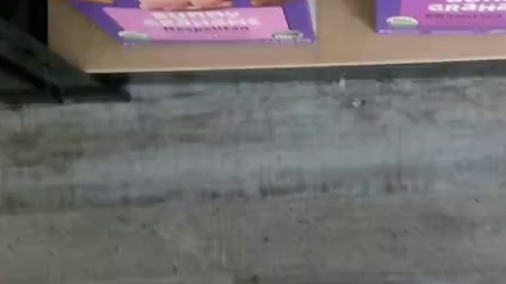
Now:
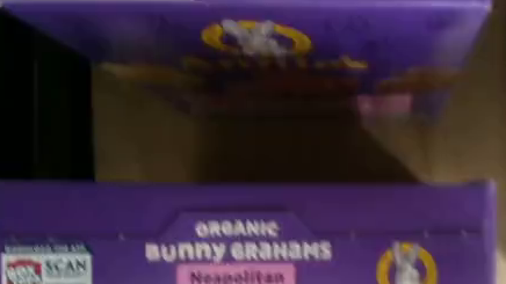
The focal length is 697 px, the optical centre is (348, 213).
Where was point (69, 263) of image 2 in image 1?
out of view
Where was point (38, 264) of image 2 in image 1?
out of view
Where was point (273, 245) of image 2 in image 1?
out of view
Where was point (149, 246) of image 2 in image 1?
out of view
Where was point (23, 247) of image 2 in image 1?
out of view
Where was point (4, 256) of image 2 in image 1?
out of view
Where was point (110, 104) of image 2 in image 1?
out of view
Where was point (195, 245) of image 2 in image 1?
out of view
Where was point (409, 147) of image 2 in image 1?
out of view
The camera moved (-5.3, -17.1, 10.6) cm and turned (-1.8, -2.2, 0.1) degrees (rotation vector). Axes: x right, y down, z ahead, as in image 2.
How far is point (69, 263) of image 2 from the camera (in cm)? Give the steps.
Match in image 1: out of view, so can't triangulate
Depth by eye ≈ 18.8 cm
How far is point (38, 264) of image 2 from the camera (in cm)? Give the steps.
Match in image 1: out of view, so can't triangulate
Depth by eye ≈ 18.8 cm
